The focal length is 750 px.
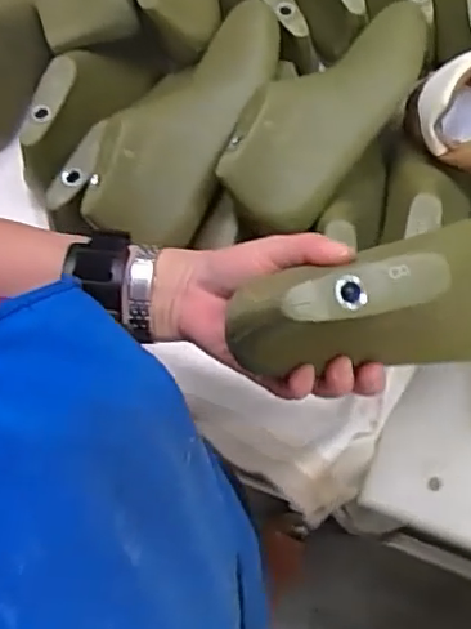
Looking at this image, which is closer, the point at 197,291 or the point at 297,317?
the point at 297,317

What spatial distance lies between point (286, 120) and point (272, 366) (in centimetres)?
24.0

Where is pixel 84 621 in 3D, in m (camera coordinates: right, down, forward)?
(-0.048, 0.098, 0.251)

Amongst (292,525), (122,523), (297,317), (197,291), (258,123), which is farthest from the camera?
(292,525)

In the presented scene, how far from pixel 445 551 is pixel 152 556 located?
99.7cm

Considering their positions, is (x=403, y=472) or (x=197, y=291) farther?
(x=403, y=472)

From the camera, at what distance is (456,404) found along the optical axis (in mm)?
599

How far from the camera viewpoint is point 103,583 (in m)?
0.261

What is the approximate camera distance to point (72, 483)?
260 millimetres

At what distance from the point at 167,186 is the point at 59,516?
0.373m

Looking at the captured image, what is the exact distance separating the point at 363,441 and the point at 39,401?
37.7 centimetres

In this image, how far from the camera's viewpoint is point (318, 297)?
34.8 centimetres

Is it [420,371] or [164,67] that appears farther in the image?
[164,67]

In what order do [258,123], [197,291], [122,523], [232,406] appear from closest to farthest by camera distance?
[122,523]
[197,291]
[258,123]
[232,406]

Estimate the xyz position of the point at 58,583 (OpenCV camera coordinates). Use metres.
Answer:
(-0.056, 0.085, 0.249)

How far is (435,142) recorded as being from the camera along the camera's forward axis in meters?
0.603

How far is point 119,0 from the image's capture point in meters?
0.627

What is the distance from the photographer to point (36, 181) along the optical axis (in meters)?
0.637

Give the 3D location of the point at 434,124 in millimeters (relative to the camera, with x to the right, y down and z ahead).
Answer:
(162, -155, 595)

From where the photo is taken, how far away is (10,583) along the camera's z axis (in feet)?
0.777

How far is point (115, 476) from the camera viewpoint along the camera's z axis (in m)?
0.275

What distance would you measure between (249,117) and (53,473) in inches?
14.93

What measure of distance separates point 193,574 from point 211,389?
1.016ft
